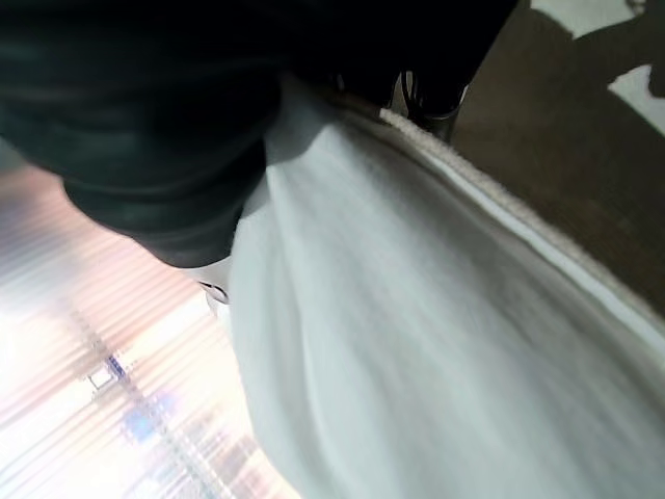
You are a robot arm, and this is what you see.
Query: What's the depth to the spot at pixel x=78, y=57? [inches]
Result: The spot at pixel x=78, y=57 is at a depth of 4.1 in.
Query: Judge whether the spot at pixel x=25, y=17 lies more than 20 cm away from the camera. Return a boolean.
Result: False
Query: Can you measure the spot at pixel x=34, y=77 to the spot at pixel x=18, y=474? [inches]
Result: The 3D distance between the spot at pixel x=34, y=77 and the spot at pixel x=18, y=474 comes to 67.5 in.
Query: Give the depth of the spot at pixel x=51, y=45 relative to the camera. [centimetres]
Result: The spot at pixel x=51, y=45 sits 10.1 cm from the camera.
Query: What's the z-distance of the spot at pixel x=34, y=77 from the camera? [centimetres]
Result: From the viewpoint of this photo, the spot at pixel x=34, y=77 is 10.7 cm away.
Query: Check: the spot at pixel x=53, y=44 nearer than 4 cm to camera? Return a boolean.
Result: False
